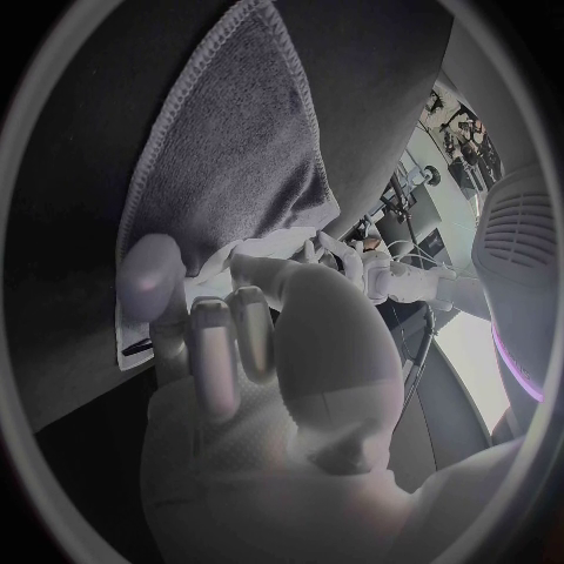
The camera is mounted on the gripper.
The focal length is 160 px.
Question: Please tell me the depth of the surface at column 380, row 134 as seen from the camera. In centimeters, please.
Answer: 12.6cm.

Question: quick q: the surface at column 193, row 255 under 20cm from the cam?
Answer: yes

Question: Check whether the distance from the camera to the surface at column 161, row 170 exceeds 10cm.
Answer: no

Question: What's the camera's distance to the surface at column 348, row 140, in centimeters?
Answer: I'd estimate 11.2cm.

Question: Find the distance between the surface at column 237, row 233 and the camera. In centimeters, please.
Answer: The depth is 12.8cm.

